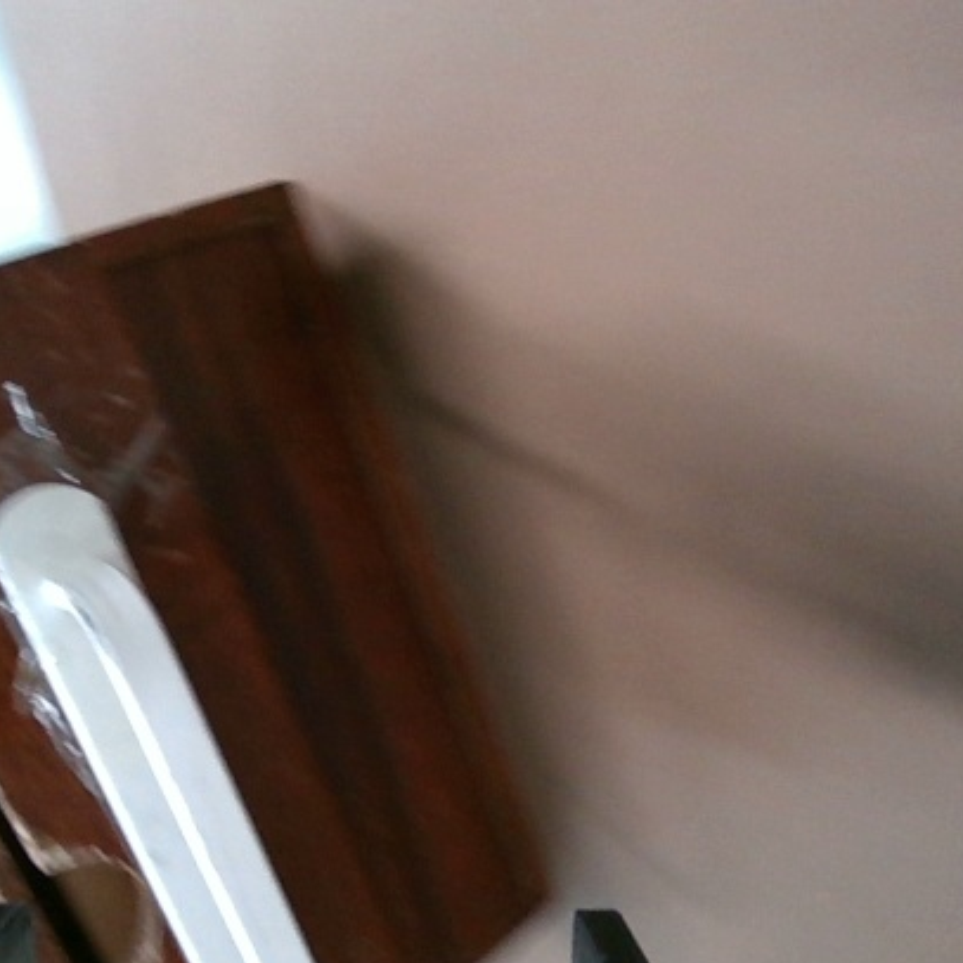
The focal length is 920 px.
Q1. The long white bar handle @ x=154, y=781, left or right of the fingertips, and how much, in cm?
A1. left: 4.5 centimeters

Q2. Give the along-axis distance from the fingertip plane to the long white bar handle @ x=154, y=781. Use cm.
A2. about 8.7 centimeters

